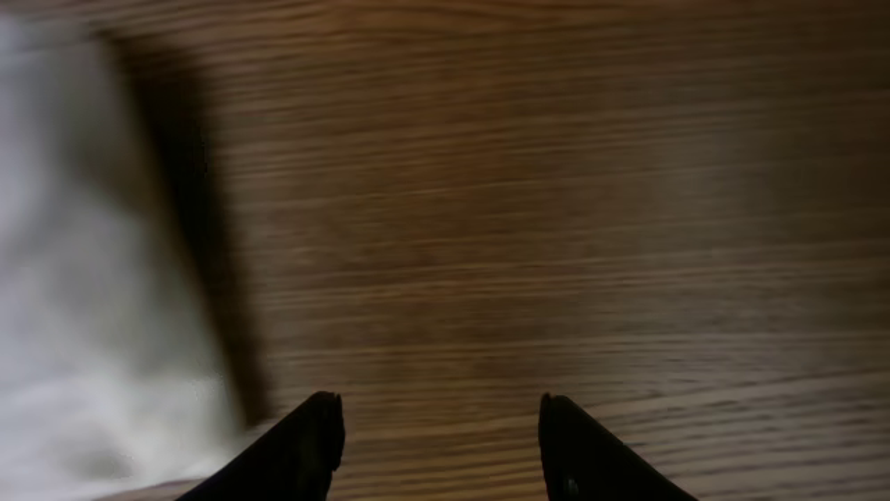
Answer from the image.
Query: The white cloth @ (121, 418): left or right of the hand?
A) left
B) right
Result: A)
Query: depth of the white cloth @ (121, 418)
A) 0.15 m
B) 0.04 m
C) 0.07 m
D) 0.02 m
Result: A)
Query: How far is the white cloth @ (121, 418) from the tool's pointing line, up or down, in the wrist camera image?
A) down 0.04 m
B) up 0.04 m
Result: A)
